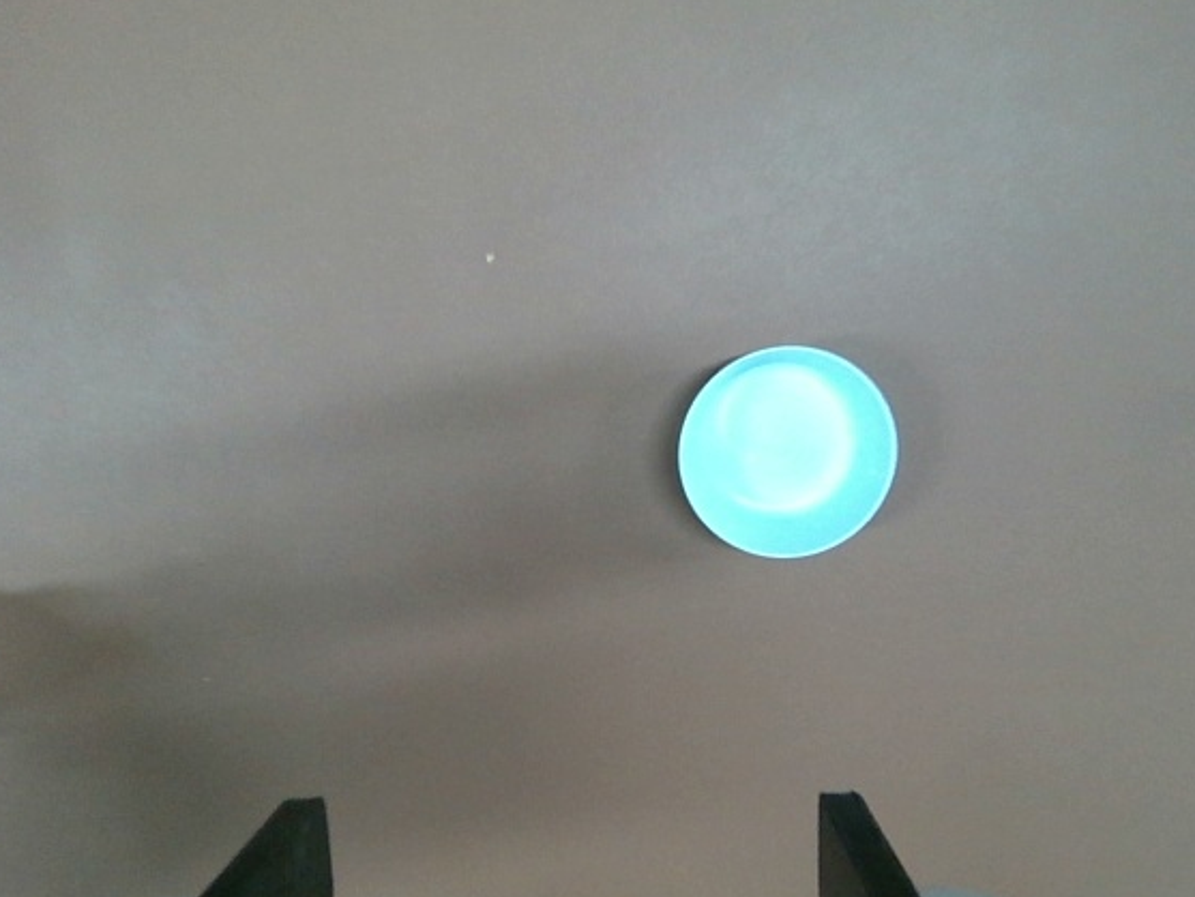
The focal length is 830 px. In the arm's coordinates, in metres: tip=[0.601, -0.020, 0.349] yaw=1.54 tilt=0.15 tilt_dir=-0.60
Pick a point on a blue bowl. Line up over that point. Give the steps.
Blue bowl: pixel (788, 438)
Spot straight below the gripper: (653, 466)
Error right in the image ≈ 0.078 m
Error up in the image ≈ 0.018 m
Image right, in the arm's axes = (cos(yaw), sin(yaw)) = (cos(1.54), sin(1.54)) = (0.031, 1.000)
Image up, in the arm's axes = (-sin(yaw), cos(yaw)) = (-1.000, 0.031)
Move = error right · image right + error up · image up = 0.078 · (0.031, 1.000) + 0.018 · (-1.000, 0.031) = (-0.016, 0.079) m
Target = tip + move = (0.601, -0.020) + (-0.016, 0.079) = (0.585, 0.059) m
Length of the move = √((-0.016)² + 0.079²) = 0.081 m
Lined up before moving (within 0.02 m)? 0.081 ≥ 0.02, so no
